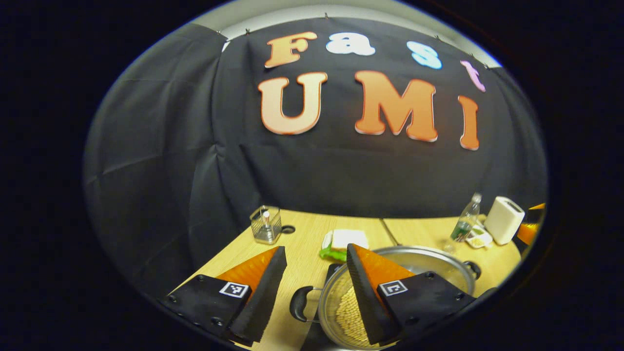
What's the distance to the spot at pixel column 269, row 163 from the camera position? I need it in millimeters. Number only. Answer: 670
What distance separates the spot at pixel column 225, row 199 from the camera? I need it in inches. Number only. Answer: 26.3
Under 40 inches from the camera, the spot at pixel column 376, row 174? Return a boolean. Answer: True
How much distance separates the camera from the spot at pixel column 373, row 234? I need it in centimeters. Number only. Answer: 47.3
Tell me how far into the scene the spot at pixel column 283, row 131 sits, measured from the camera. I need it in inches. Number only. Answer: 22.9
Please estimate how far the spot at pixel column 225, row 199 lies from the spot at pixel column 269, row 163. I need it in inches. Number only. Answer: 12.0
